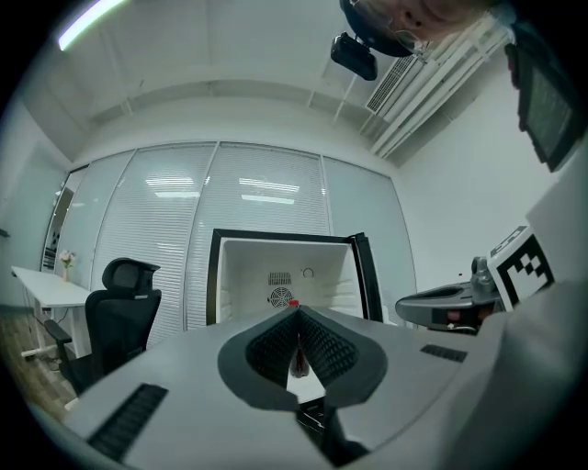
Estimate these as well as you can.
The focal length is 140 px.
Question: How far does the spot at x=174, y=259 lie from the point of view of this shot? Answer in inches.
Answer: approximately 31in

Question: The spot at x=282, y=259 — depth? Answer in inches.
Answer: approximately 19in

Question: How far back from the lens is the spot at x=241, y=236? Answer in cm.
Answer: approximately 32cm

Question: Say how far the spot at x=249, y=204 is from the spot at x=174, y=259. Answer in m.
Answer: approximately 0.69m

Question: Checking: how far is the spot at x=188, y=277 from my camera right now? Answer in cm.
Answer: approximately 78cm

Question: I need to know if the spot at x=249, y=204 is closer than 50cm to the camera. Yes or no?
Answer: no

